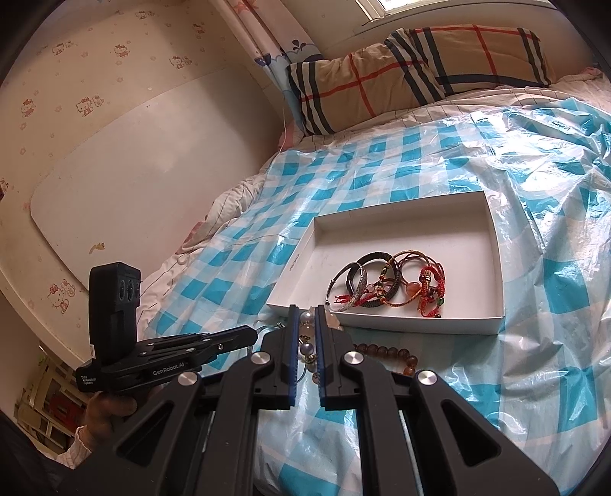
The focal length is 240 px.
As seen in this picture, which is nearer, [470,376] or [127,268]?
[470,376]

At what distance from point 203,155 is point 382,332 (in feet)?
3.259

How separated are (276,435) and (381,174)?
0.513 meters

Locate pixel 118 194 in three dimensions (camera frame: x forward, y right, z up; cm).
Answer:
(62.4, -67.6, 22.4)

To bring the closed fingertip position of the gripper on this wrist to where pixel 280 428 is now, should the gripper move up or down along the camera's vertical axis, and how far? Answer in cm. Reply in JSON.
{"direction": "down", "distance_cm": 12.4}

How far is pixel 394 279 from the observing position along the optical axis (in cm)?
26.9

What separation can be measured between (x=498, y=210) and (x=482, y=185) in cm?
7.6

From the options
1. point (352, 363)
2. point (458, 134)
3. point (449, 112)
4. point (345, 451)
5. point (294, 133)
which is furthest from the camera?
point (294, 133)

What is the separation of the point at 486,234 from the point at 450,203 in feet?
0.226

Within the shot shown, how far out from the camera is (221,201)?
76.5 cm

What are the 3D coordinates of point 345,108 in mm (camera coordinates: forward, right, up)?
(816, 159, 607)

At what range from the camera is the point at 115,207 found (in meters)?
0.618

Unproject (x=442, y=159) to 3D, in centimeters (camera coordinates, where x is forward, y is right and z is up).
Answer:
(41.0, 28.9, 20.6)

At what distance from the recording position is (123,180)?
63.3 centimetres

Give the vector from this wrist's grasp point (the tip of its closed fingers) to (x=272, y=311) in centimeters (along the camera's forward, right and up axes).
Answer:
(20.8, -5.1, -4.4)

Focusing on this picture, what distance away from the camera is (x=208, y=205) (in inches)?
36.11

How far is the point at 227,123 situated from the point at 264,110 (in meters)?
0.281

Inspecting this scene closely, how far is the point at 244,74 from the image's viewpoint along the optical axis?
3.344 feet

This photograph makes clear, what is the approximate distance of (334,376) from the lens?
0.235 feet

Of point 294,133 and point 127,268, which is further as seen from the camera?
point 294,133

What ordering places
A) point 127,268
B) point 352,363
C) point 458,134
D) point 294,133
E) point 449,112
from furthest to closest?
1. point 294,133
2. point 449,112
3. point 458,134
4. point 127,268
5. point 352,363

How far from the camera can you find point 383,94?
2.326 ft

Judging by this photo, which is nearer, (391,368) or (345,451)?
(345,451)

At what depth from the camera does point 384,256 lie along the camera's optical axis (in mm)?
292

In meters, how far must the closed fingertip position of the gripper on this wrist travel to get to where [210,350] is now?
0.102

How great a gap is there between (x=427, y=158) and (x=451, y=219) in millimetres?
249

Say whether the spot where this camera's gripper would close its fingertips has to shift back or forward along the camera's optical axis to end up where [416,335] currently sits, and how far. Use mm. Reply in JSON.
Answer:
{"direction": "forward", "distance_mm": 81}
